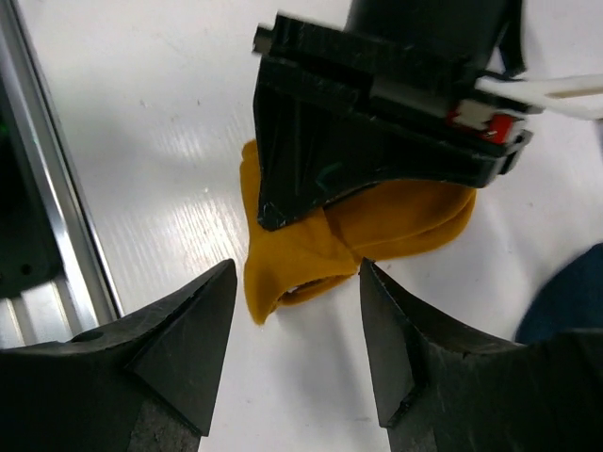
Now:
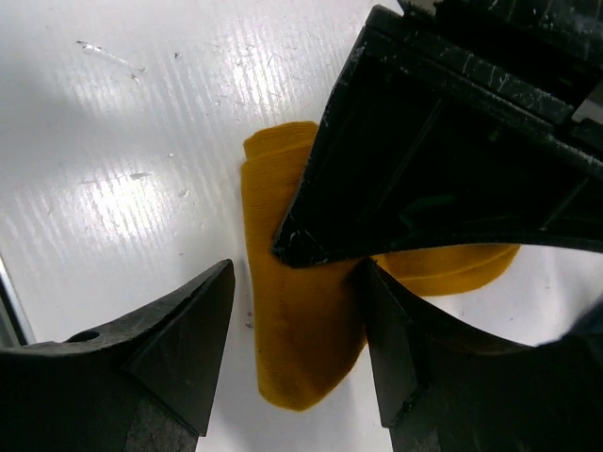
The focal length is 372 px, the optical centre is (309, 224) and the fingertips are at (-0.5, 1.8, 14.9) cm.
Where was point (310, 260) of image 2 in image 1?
[276, 223]
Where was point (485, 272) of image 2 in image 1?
[438, 235]
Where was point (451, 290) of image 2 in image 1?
[412, 251]
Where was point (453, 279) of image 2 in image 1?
[412, 241]
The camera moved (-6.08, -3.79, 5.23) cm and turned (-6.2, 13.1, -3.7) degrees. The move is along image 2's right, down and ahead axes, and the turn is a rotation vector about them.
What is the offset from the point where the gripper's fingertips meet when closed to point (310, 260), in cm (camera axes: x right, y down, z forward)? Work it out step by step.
Match in image 1: (276, 223)
Lens distortion: small
Without the rotation = (276, 223) rotated by (6.2, -13.1, 3.7) degrees = (188, 176)
Shift in x = 188 - 310 = -122 px
Pixels from centre = 188 - 309 = -121 px
Depth = (focal length · move right - pixels from centre · move ahead) / shift = (372 · (-6.08) - (-121) · 5.23) / (-122) = (-2261.76 - (-632.83)) / (-122) = -1628.93 / (-122) = 13.4 cm
Right of the camera = (x - centre x) · depth / focal length = (310 - 309) · 13.4 / 372 = 0.0 cm
Down from the camera = (y - centre y) · depth / focal length = (260 - 224) · 13.4 / 372 = 1.3 cm
Offset = (right, down, depth) - fingertips = (0.0, 1.3, 13.4) - (-0.5, 1.8, 14.9) = (0.5, -0.5, -1.5) cm
Between the fingers? maybe
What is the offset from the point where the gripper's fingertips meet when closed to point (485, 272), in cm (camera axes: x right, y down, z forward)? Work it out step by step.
Match in image 1: (438, 235)
Lens distortion: small
Without the rotation = (438, 235) rotated by (6.2, -13.1, 3.7) degrees = (349, 200)
Shift in x = 349 - 485 = -136 px
Pixels from centre = 349 - 309 = 40 px
Depth = (focal length · move right - pixels from centre · move ahead) / shift = (372 · (-6.08) - 40 · 5.23) / (-136) = (-2261.76 - 209.2) / (-136) = -2470.96 / (-136) = 18.2 cm
Right of the camera = (x - centre x) · depth / focal length = (485 - 309) · 18.2 / 372 = 8.6 cm
Down from the camera = (y - centre y) · depth / focal length = (272 - 224) · 18.2 / 372 = 2.3 cm
Offset = (right, down, depth) - fingertips = (8.6, 2.3, 18.2) - (-0.5, 1.8, 14.9) = (9.1, 0.5, 3.3) cm
Between the fingers? no
